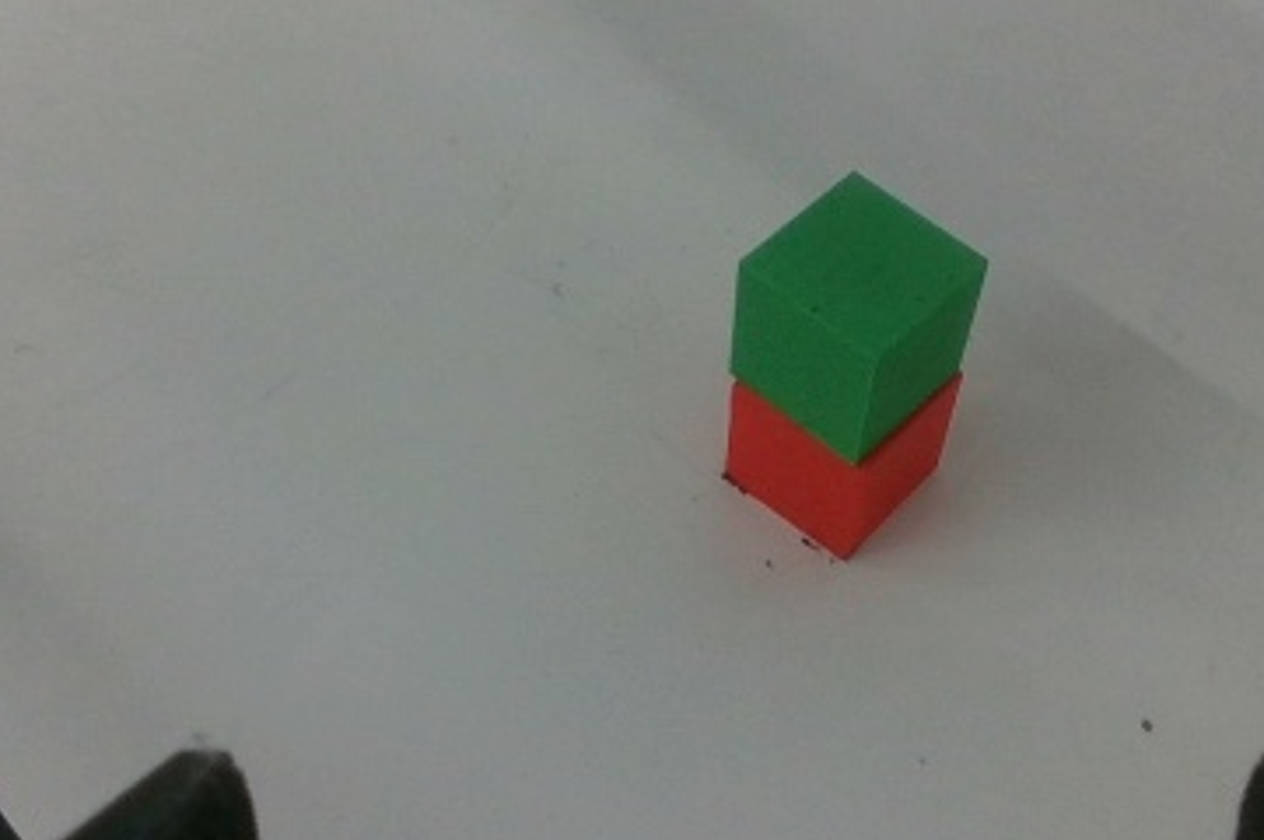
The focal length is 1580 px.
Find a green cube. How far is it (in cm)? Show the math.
Pixel: (856, 285)
Opposite edges: (782, 408), (920, 218)
Apparent size = √((920 − 782)² + (408 − 218)²) = 235 px
Actual size ≈ 6.6 cm
Depth = focal length × actual size / apparent size = 1580 × 6.6 / 235 = 44.4 cm
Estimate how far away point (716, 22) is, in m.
0.659
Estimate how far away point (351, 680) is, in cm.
47.2
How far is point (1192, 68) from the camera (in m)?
0.657
